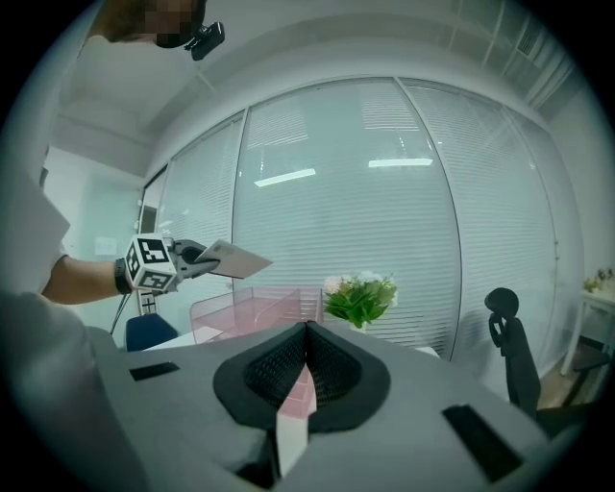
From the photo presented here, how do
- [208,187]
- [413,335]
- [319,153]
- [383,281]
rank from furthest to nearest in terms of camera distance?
1. [208,187]
2. [319,153]
3. [413,335]
4. [383,281]

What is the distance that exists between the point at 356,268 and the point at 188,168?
1534 millimetres

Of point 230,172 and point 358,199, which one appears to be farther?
point 230,172

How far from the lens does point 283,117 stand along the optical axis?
0.747 metres

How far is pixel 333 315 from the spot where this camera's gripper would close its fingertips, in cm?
36.6

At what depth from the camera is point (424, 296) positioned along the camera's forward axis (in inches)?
18.67

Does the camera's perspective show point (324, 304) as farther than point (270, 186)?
No

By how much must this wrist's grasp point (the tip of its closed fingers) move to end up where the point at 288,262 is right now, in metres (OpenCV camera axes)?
(-0.078, 0.023, 0.527)

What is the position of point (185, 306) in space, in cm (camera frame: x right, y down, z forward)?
(-87.7, 43.6, 81.7)

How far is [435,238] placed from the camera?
48.3 cm

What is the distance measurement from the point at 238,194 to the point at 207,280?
547 mm

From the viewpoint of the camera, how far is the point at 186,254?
0.915 ft

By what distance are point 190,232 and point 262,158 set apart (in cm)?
70.9

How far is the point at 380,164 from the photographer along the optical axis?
0.570m

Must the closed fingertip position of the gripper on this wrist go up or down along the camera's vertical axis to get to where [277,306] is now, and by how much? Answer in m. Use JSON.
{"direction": "down", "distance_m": 0.112}

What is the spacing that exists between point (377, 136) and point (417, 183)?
0.306m

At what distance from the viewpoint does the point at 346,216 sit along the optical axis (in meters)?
0.589

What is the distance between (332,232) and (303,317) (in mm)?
375

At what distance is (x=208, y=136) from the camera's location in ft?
3.205

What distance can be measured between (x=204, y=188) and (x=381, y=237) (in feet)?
3.772

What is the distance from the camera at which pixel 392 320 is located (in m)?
0.498

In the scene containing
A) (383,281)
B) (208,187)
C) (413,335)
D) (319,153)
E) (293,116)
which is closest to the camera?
(383,281)

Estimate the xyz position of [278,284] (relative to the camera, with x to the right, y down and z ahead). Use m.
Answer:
(-0.135, 0.178, 0.637)

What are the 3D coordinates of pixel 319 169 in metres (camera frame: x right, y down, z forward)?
(0.054, -0.361, 0.642)

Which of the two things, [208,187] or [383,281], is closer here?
[383,281]

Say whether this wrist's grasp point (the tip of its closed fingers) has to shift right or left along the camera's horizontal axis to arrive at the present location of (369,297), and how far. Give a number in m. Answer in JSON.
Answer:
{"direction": "right", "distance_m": 0.183}

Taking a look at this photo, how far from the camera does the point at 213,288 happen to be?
74.7 centimetres
